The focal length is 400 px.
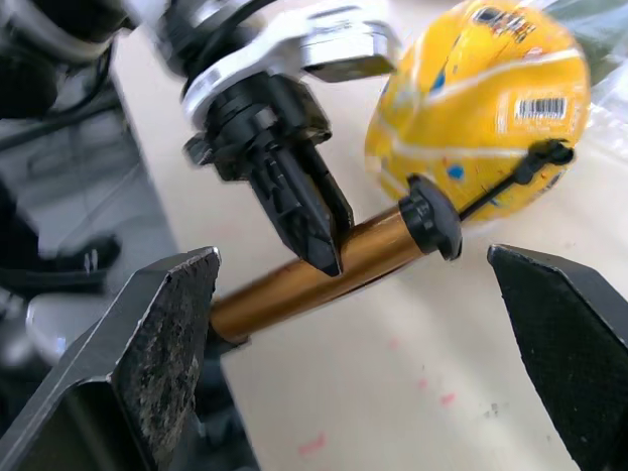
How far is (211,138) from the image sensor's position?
0.202 metres

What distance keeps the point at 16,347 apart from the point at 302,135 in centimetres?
35.7

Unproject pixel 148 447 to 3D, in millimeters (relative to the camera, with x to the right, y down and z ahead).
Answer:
(-27, 34, 64)

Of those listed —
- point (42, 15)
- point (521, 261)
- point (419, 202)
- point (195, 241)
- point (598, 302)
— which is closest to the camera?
point (598, 302)

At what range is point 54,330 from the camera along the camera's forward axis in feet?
1.273

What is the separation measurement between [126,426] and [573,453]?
3.07 inches

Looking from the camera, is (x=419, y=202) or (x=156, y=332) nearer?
(x=156, y=332)

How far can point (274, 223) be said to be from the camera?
192mm

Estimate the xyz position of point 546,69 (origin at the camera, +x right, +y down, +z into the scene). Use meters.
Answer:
(0.147, -0.105, 0.246)

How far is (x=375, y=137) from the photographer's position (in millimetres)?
318

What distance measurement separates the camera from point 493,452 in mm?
249

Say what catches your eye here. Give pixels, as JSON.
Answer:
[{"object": "small black fitting", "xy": [542, 153]}]

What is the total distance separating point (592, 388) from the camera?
0.067 m

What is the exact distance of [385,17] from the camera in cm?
16.8

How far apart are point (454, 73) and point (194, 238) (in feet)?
0.844

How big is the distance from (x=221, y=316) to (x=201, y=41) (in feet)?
0.493

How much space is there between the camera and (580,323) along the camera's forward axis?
0.069 meters

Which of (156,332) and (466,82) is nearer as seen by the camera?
(156,332)
